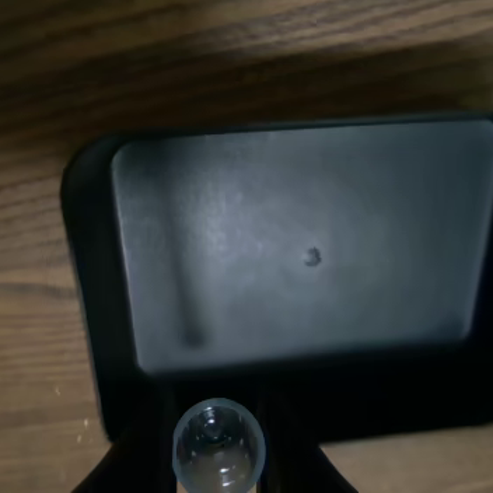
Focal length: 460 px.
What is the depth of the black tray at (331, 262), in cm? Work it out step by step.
Real size ≈ 14.0 cm
Edge pixels: (333, 122), (353, 437)
Apparent size = √((353 - 333)² + (437 - 122)²) = 316 px
Distance from the camera = focal length × real size / apparent size = 460 × 14.0 / 316 = 20.4 cm
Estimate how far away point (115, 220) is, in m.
0.182
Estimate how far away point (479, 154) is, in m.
0.191
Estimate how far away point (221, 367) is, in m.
0.212
